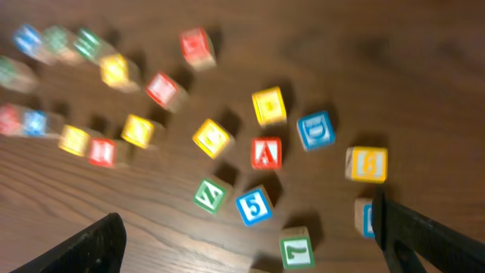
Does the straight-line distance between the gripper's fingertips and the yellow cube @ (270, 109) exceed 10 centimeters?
Yep

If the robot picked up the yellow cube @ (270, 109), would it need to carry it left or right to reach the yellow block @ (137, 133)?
Left

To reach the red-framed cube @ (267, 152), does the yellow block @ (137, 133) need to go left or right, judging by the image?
Right

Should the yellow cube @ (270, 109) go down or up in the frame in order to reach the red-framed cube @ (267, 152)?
Down

